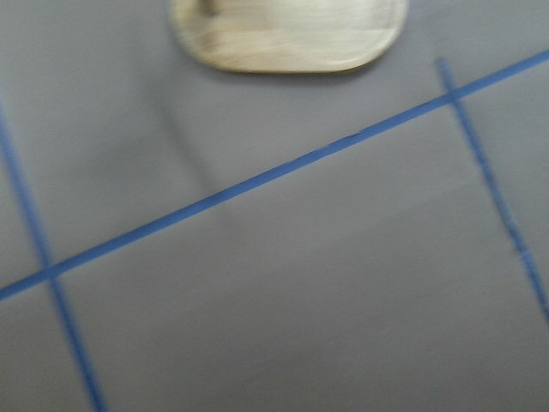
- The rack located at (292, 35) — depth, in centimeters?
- 37.5 cm
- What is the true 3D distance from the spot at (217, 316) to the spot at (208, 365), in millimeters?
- 43 mm
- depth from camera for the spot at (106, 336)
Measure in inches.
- 13.8 in
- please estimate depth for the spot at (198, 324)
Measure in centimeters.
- 35.4 cm
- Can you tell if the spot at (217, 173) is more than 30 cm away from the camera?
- yes
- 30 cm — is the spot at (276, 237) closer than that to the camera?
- no
